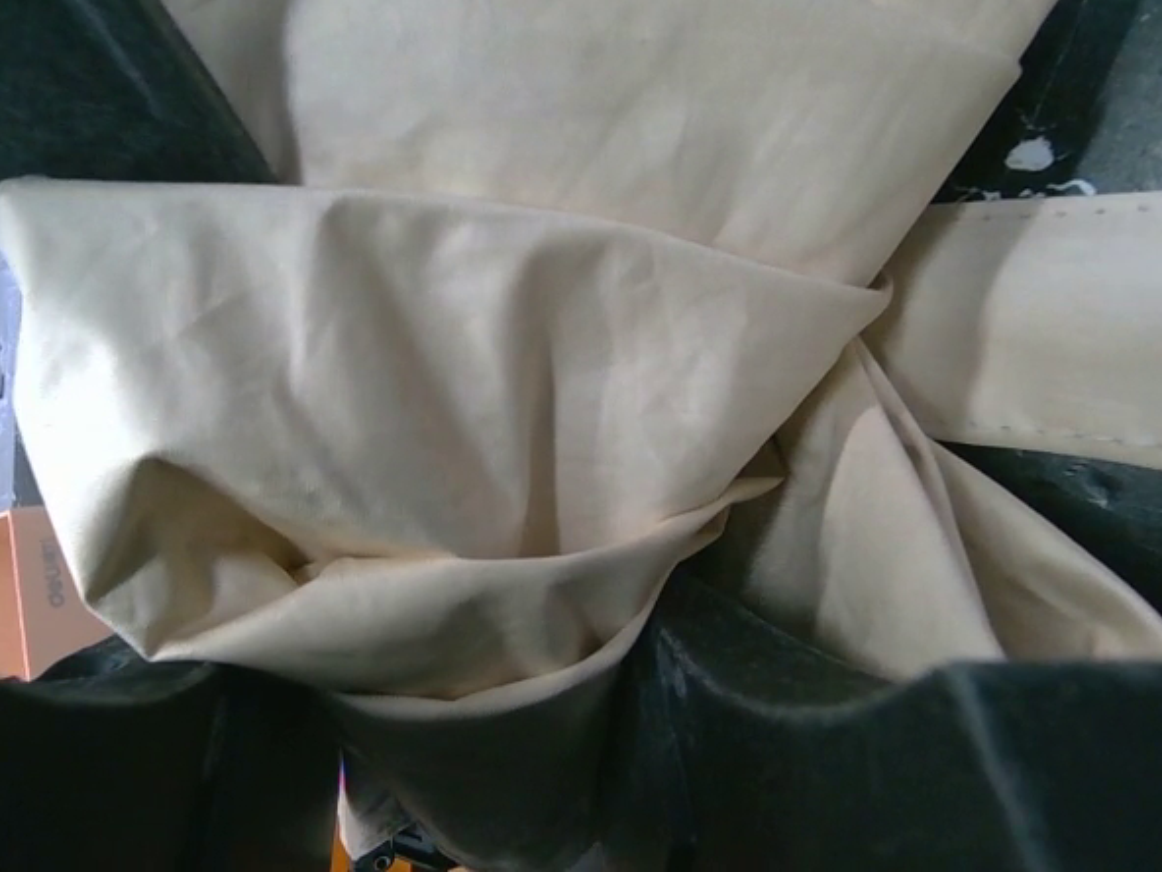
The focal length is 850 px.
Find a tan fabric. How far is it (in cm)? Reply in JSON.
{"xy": [1098, 330], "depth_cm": 9.5}
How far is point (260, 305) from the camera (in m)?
0.07
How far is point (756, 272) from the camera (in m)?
0.08
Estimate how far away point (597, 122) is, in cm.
8.2
